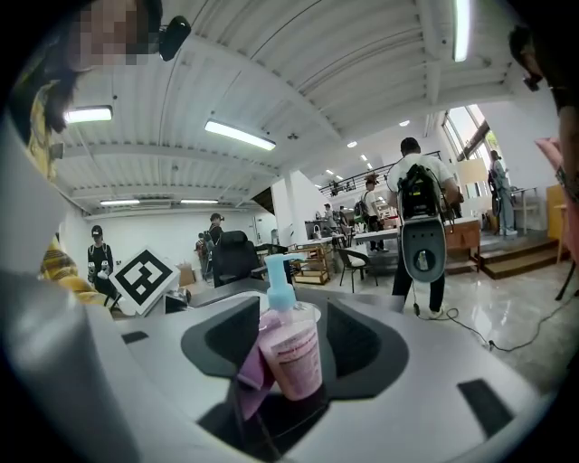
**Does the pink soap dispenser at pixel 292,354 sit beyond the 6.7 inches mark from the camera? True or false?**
False

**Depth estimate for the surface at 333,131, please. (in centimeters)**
213.0 centimeters

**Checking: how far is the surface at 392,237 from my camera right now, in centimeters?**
187.2 centimeters

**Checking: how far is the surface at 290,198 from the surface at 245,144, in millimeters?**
1606 millimeters

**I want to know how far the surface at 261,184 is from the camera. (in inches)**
159.1 inches

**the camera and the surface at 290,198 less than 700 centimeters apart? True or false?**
True

